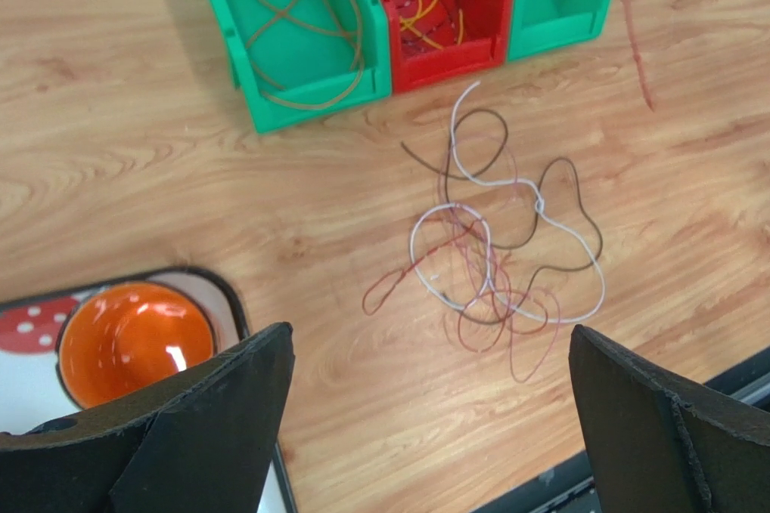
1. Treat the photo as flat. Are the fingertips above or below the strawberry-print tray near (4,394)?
Above
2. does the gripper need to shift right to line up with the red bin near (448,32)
Yes
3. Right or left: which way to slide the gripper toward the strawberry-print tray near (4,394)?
Left
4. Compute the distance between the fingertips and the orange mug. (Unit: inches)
12.2 inches
